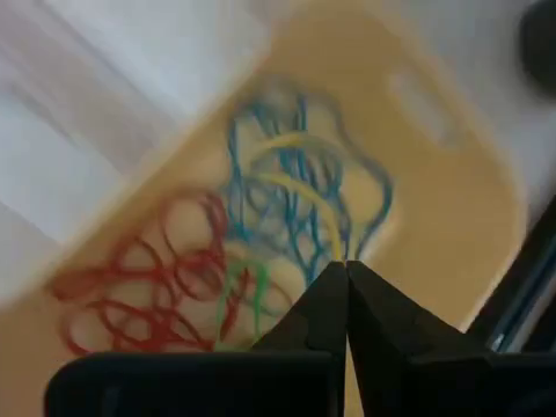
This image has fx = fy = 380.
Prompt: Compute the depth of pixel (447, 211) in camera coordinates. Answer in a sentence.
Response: The distance from the camera to pixel (447, 211) is 23.1 centimetres.

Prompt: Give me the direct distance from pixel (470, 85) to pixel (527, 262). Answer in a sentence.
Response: Pixel (527, 262) lies at a distance from pixel (470, 85) of about 13.6 centimetres.

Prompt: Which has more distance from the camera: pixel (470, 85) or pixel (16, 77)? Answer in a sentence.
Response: As for pixel (16, 77) and pixel (470, 85), the farther away is pixel (470, 85).

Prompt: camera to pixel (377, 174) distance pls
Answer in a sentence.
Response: From the viewpoint of this photo, pixel (377, 174) is 23.0 centimetres away.

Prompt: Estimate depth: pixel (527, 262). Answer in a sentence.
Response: The depth at pixel (527, 262) is 26.1 centimetres.

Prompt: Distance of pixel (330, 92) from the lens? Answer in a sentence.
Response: Relative to the camera, pixel (330, 92) sits at a depth of 22.2 centimetres.

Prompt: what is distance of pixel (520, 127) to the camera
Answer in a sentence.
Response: Measured from the camera, pixel (520, 127) is 26.7 centimetres away.

